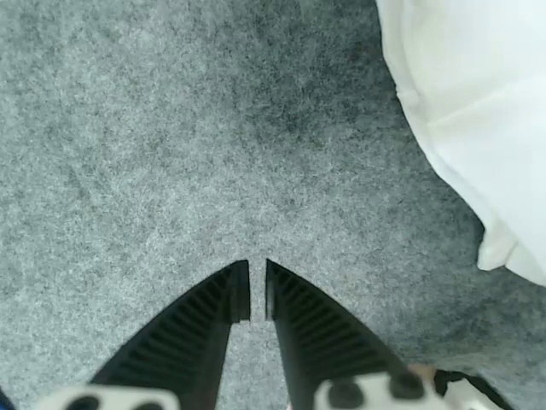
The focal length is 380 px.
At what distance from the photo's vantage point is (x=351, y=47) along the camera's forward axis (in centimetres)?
14.4

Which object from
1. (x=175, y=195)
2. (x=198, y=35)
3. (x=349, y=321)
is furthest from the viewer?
(x=175, y=195)

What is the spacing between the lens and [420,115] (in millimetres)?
152

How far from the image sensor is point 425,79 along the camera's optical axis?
146mm

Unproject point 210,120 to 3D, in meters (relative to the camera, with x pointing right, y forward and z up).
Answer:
(-0.024, 0.154, 0.034)

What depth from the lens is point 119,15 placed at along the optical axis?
5.56 inches

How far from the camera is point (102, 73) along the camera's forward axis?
0.487ft

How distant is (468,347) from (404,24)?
146 mm

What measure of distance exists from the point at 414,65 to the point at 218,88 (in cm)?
7.4

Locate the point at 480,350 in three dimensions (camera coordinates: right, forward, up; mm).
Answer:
(99, 183, -68)

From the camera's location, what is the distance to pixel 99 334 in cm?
19.4

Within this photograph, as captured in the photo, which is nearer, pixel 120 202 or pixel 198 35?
pixel 198 35

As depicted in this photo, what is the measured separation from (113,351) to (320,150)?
0.14m

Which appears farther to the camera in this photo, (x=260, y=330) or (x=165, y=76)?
(x=260, y=330)

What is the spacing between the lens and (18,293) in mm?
188

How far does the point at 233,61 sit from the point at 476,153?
0.10 m

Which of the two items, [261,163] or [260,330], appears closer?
[261,163]

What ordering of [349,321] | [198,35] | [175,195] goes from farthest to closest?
1. [175,195]
2. [198,35]
3. [349,321]

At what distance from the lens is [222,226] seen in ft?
0.55

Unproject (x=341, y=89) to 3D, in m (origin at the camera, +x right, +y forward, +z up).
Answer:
(0.027, 0.149, 0.045)

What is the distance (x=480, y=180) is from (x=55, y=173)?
17.6 centimetres

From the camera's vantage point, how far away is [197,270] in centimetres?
17.7

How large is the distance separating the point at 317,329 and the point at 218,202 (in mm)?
82
